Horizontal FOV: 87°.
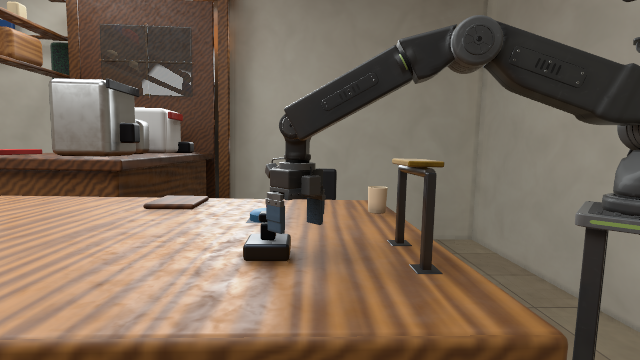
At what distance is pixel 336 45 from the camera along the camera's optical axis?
3490mm

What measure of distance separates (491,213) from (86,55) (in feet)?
13.82

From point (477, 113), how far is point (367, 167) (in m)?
1.32

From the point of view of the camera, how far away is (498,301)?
19.81 inches

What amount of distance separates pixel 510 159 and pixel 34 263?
3385 millimetres

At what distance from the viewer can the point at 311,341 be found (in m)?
0.40

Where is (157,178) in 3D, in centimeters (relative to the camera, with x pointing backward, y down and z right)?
(-218.5, -1.0, -105.5)

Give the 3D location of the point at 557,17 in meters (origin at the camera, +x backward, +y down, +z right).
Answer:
(-2.550, -1.231, 1.800)

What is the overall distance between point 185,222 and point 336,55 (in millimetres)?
2958

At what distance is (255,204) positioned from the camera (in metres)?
1.28

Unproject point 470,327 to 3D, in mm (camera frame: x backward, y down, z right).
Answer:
(-428, 188, 191)

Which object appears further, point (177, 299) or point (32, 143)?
point (32, 143)

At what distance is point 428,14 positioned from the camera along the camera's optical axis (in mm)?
3507

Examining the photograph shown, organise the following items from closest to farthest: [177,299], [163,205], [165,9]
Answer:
1. [177,299]
2. [163,205]
3. [165,9]

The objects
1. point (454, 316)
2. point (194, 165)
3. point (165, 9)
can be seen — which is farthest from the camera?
point (165, 9)

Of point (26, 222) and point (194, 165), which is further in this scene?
point (194, 165)

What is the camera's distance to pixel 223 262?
644mm

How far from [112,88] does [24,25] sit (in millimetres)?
1753

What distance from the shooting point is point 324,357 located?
39.8 cm

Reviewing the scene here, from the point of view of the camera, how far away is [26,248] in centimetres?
70.2

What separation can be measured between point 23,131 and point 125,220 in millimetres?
3513

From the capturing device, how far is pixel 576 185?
7.706ft

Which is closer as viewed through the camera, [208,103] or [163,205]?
[163,205]
